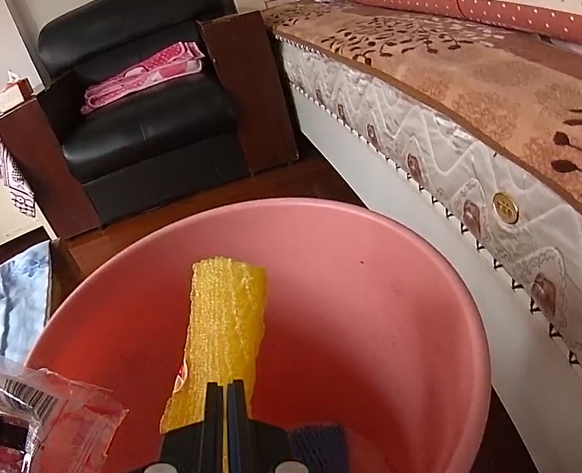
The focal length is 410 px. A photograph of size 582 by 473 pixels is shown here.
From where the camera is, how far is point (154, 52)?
1.451 m

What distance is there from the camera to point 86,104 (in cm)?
131.4

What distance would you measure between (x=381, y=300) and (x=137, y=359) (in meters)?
0.160

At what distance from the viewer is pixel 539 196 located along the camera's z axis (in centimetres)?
36.3

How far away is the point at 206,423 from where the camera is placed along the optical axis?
92mm

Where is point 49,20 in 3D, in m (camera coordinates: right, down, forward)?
(-1.042, -1.053, 1.459)

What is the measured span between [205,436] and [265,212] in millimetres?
174

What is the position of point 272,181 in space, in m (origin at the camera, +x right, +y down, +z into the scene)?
(-0.059, -0.183, 1.342)

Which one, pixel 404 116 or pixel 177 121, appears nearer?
pixel 404 116

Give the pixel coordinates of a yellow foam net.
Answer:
(226, 319)

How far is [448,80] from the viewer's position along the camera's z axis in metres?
0.475

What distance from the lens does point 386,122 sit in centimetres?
67.7

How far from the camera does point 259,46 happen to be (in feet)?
3.768

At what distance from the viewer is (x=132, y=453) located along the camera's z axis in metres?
0.229

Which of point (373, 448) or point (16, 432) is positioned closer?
point (16, 432)

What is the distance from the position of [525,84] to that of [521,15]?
0.242 metres

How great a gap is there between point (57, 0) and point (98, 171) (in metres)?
1.013

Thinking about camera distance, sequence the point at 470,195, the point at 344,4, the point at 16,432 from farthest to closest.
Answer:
the point at 344,4
the point at 470,195
the point at 16,432
